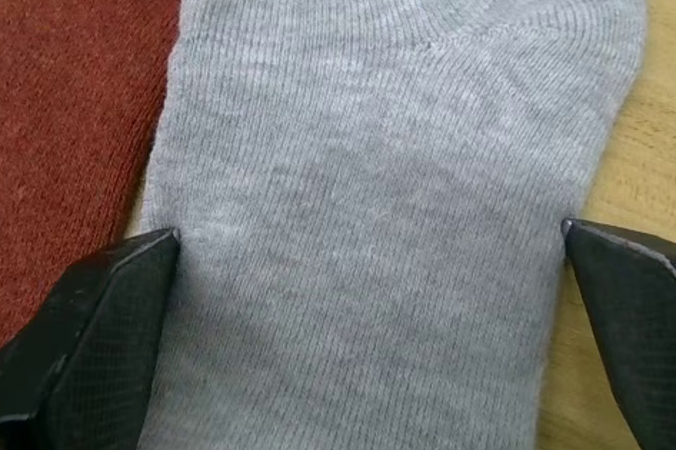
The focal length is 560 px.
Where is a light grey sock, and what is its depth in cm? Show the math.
Location: (402, 72)
Edges: (152, 155), (559, 235)
Apparent size = sqrt((559 - 152)**2 + (235 - 155)**2) = 415 px
Physical size ~ 7.2 cm
Distance from the camera = focal length * physical size / apparent size = 560 * 7.2 / 415 = 9.7 cm
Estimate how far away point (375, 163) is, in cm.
10.0
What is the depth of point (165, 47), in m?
0.110
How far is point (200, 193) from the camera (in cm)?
10.0
